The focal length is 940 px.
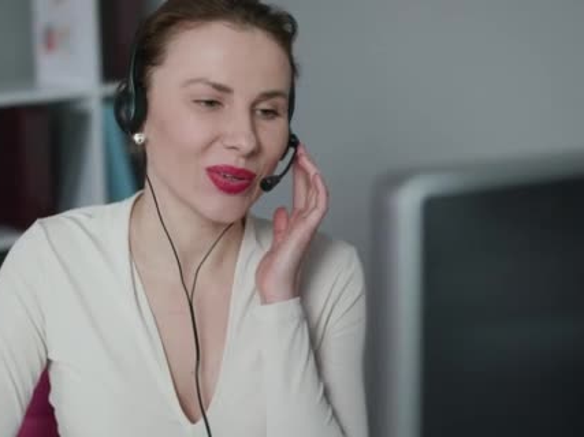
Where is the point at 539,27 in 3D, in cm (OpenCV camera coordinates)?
(48, -37, 184)

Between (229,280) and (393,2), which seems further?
(393,2)

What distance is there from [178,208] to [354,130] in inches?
39.4

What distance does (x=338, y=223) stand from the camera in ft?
7.62

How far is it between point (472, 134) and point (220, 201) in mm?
894

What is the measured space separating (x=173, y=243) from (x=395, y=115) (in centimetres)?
94

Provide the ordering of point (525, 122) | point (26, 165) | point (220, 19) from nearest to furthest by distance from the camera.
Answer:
point (220, 19)
point (525, 122)
point (26, 165)

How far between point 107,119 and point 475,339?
2154 millimetres

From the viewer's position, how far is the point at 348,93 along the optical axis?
2.24 m

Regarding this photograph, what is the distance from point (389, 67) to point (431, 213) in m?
1.66

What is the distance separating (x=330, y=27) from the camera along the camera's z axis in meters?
2.26

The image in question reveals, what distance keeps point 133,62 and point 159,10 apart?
80 millimetres

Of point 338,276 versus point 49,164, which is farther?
point 49,164

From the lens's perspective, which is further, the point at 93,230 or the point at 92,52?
the point at 92,52

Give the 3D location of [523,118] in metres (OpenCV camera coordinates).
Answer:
(0.46, -0.20, 1.88)

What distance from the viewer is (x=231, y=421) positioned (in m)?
1.27

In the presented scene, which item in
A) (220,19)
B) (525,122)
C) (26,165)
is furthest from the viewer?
(26,165)

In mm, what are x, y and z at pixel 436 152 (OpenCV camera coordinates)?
(316, -145, 2062)

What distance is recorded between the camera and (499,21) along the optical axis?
1.91 metres

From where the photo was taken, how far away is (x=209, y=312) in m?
1.34

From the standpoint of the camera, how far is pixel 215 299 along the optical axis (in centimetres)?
135

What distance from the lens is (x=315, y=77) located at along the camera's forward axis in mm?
2307

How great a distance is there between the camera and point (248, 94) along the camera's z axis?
1.23 m
